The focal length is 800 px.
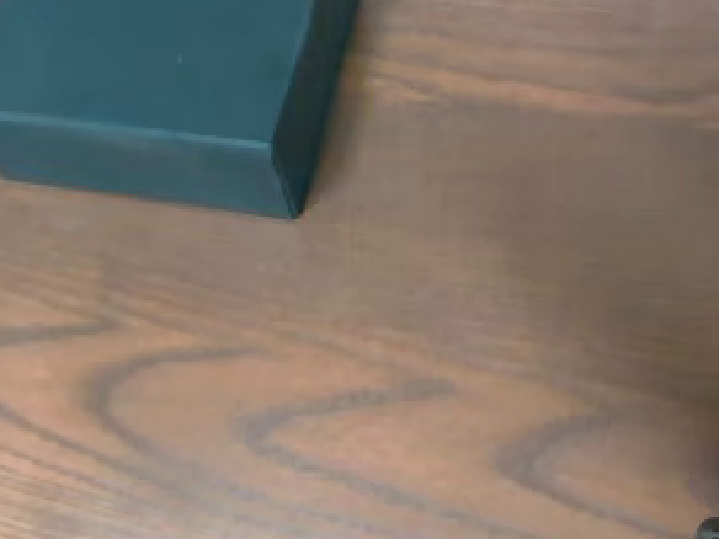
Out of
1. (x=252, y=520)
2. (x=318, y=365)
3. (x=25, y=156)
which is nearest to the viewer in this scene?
(x=252, y=520)

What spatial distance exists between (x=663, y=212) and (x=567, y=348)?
0.097m

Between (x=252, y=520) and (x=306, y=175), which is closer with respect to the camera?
(x=252, y=520)

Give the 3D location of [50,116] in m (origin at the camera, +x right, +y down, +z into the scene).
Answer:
(-0.172, -0.085, 0.433)

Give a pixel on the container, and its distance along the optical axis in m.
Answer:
(163,50), 0.440 m

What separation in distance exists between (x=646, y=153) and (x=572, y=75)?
0.225 feet

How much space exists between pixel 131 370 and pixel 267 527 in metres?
0.121

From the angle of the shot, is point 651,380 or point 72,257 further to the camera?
point 72,257

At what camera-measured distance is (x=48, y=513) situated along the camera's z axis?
423 mm

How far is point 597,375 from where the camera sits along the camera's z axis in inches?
16.70

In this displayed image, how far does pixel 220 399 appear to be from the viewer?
1.444 ft

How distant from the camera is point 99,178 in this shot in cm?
48.5

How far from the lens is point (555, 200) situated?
0.469 meters

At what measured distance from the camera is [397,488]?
0.411m

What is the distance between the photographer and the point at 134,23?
0.451m

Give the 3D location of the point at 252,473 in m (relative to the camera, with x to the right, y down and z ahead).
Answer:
(-0.058, 0.109, 0.421)

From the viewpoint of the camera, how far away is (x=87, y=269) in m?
0.483

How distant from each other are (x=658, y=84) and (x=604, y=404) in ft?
0.656
